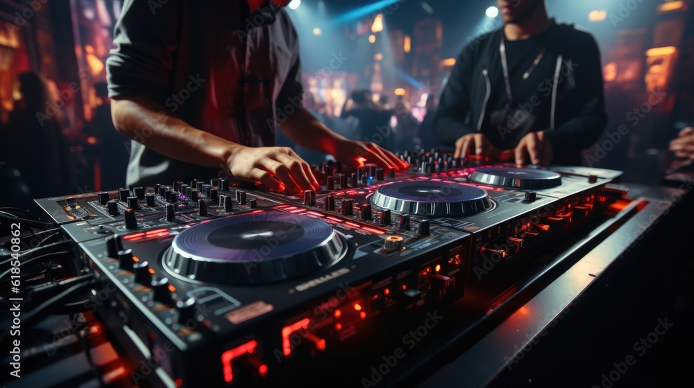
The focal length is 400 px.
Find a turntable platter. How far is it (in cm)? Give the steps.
Position in the image: (254, 248)
Opposite edges: (164, 256), (343, 242)
Size in pixels = √((343 - 164)² + (256 - 242)²) = 180 px
Real size ≈ 17.7 cm
Distance = focal length · real size / size in pixels = 400 · 17.7 / 180 = 39.3 cm
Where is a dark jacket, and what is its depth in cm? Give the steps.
Position in the image: (552, 84)
Opposite edges: (441, 99), (602, 89)
Size in pixels = √((602 - 441)² + (99 - 89)²) = 161 px
Real size ≈ 58.8 cm
Distance = focal length · real size / size in pixels = 400 · 58.8 / 161 = 146.1 cm
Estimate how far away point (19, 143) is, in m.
1.911
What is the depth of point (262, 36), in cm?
99.7
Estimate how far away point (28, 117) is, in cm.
194.4
